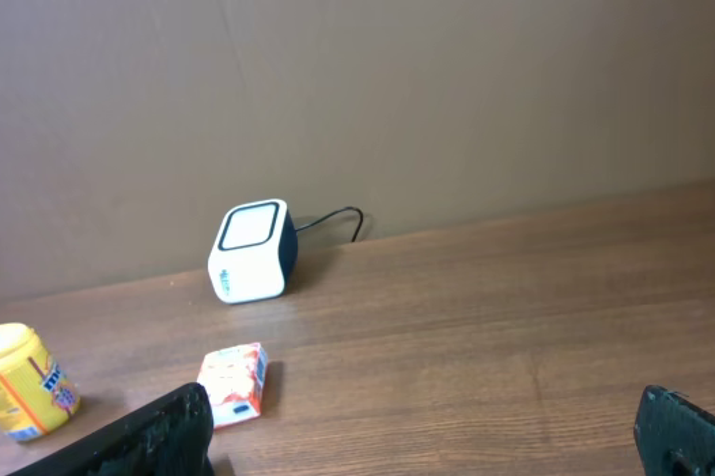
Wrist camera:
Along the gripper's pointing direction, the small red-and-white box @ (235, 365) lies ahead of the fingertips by 229mm.
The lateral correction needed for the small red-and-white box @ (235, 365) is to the left.
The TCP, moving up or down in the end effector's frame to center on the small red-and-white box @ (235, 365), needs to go 183mm down.
